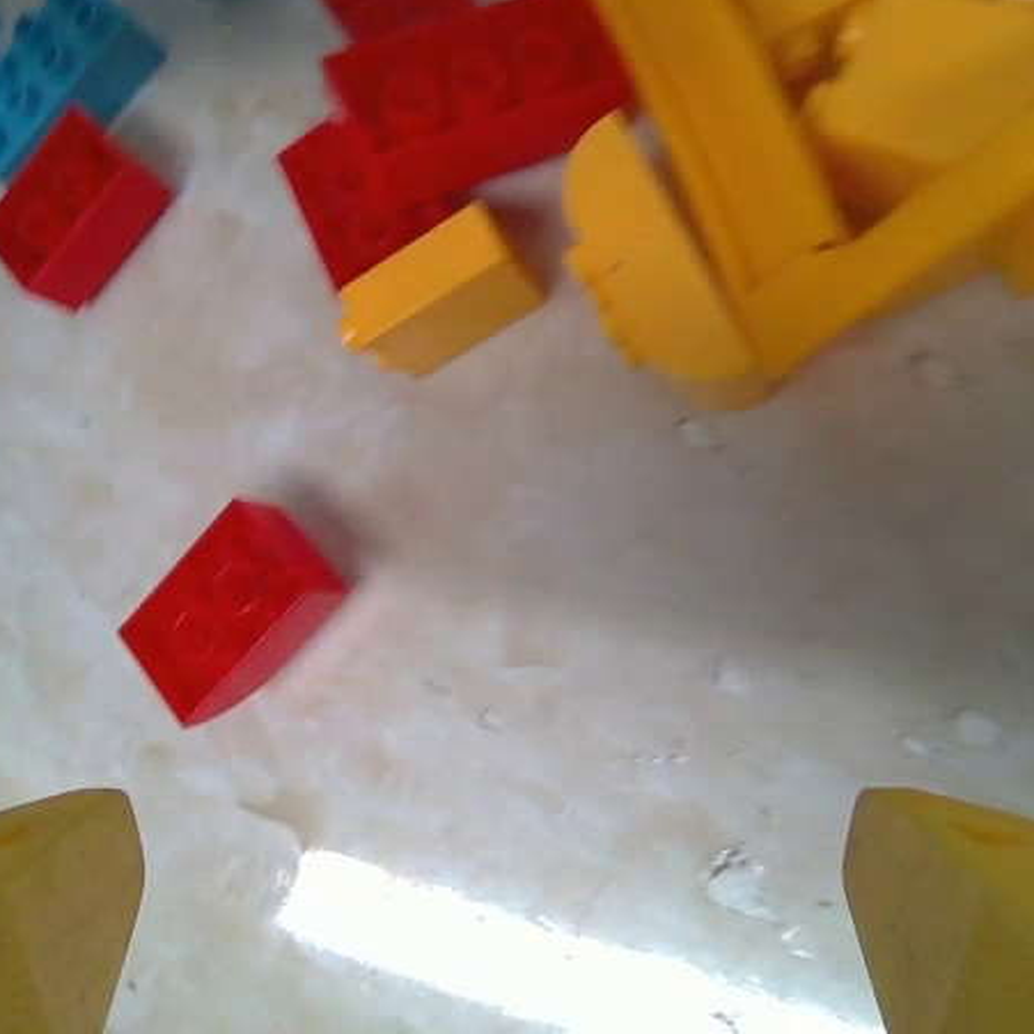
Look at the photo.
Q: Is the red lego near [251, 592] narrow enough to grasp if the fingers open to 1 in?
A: Nope.
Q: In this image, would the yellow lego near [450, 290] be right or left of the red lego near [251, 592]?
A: Right.
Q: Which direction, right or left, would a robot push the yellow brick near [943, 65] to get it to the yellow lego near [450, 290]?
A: Left.
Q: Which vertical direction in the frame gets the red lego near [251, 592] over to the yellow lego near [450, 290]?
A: Up.
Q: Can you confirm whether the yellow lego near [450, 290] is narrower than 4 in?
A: Yep.
